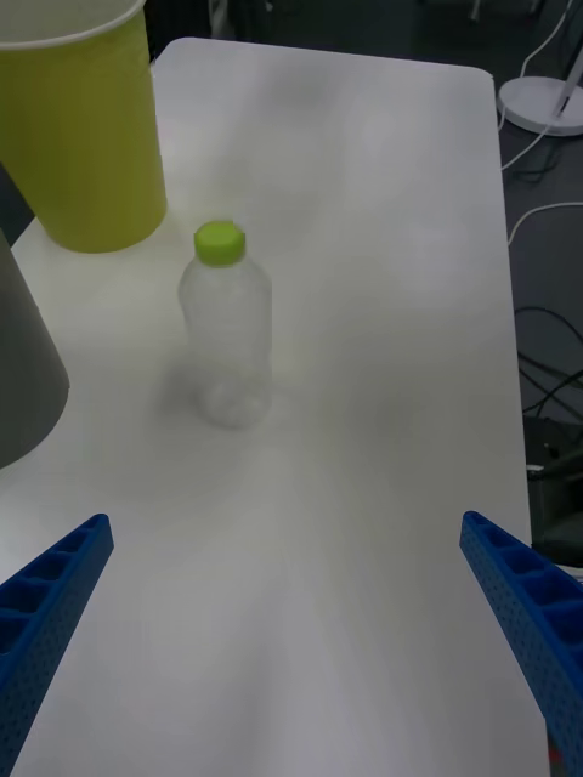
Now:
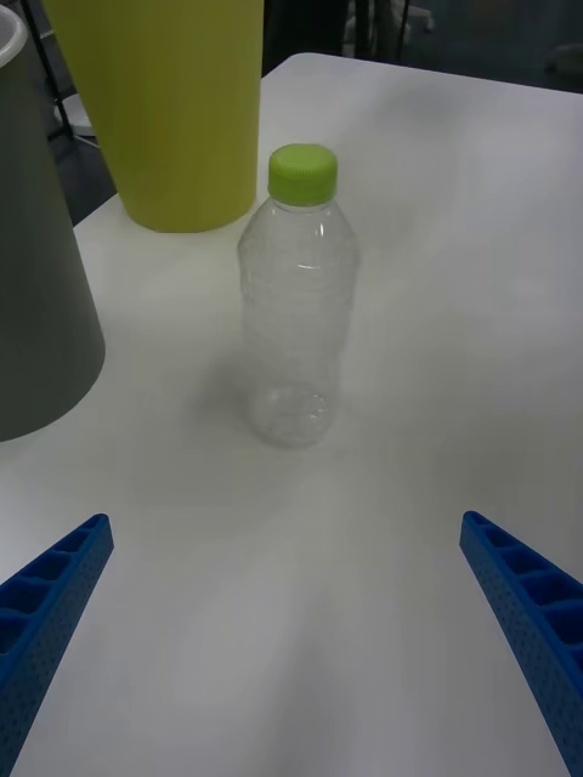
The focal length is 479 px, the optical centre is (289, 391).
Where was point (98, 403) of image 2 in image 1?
[73, 421]
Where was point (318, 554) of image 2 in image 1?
[276, 505]
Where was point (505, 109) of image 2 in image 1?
[376, 86]
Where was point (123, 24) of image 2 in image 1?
[27, 88]
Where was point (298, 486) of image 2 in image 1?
[251, 458]
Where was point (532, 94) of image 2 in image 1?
[398, 67]
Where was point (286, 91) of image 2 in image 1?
[173, 85]
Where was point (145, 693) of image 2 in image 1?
[169, 629]
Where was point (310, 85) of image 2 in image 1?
[195, 76]
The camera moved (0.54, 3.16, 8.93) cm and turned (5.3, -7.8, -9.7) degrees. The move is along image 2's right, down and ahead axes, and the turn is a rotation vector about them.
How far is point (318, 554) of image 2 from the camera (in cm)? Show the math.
Match in image 1: (276, 505)
Lens distortion: small
Corrected for the turn = (276, 505) rotated by (-5.3, 7.8, 9.7) degrees = (318, 555)
Parallax in y = 555 - 554 = 1 px, too small to triangulate
Depth by eye ~ 30.6 cm
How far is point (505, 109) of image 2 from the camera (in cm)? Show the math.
Match in image 1: (376, 86)
Lens distortion: small
Corrected for the turn = (376, 86) rotated by (-5.3, 7.8, 9.7) degrees = (486, 158)
Parallax in y = 158 - 109 = 49 px
Pixels from centre = 158 - 391 = -233 px
Depth = (focal length * move down - pixels from centre * move ahead) / parallax = (479 * 3.16 - (-233) * 8.93) / 49 = (1513.64 - (-2080.69)) / 49 = 3594.33 / 49 = 73.4 cm
